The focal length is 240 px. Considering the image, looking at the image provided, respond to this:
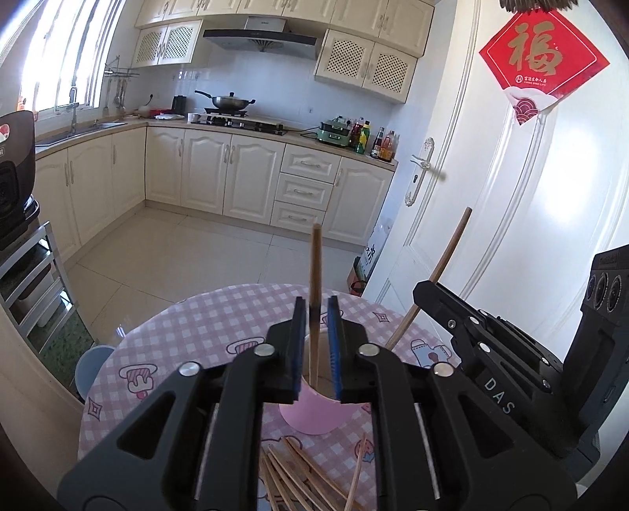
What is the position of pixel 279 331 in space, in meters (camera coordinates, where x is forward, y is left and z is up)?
(0.092, 0.015, -0.036)

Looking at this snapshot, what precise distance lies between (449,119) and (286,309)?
2.300 feet

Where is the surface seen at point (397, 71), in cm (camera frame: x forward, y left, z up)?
(149.5, -63.9, 134.7)

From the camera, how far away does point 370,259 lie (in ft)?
4.350

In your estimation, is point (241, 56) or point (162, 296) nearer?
point (162, 296)

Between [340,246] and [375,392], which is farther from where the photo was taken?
[340,246]

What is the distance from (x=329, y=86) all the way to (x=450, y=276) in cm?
192.0

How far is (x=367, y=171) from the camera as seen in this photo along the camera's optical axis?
1673 mm

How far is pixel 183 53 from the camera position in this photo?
4.455ft

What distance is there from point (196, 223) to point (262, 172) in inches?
26.55

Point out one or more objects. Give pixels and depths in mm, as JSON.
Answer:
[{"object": "pink cup", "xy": [315, 413], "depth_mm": 171}]

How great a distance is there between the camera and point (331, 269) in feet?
5.589

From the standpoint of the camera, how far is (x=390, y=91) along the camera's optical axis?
1587 mm

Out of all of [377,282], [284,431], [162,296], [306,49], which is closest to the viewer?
[284,431]

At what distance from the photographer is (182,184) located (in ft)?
5.646

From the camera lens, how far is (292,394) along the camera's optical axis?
0.210 ft

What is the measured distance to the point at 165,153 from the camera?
1.575 meters

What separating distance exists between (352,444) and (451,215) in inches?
23.33
